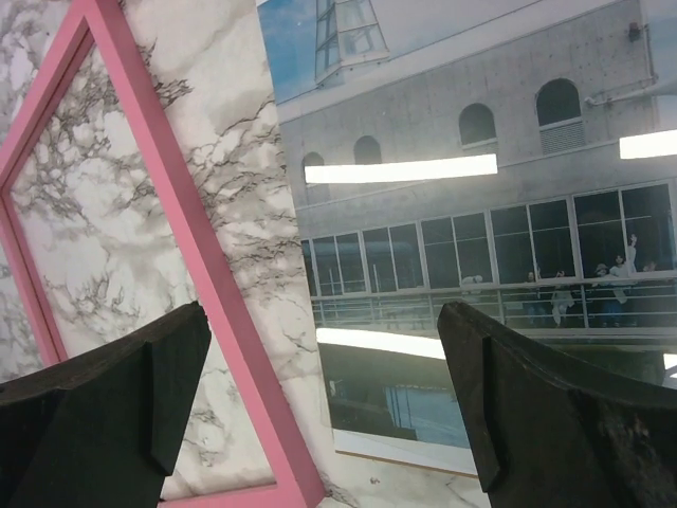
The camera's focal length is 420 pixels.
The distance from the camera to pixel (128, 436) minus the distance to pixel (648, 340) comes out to -78 mm.
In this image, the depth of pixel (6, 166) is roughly 479 mm.
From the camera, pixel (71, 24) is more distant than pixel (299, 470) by 65 mm.
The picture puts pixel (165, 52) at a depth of 316 mm.
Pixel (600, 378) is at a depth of 78 mm.
